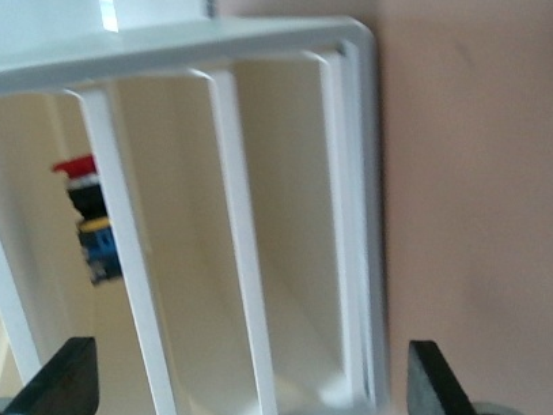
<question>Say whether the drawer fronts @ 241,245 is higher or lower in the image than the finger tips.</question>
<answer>higher</answer>
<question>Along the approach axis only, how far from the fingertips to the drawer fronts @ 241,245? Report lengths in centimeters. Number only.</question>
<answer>14.7</answer>
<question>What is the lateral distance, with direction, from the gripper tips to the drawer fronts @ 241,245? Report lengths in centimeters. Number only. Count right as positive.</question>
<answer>-1.6</answer>
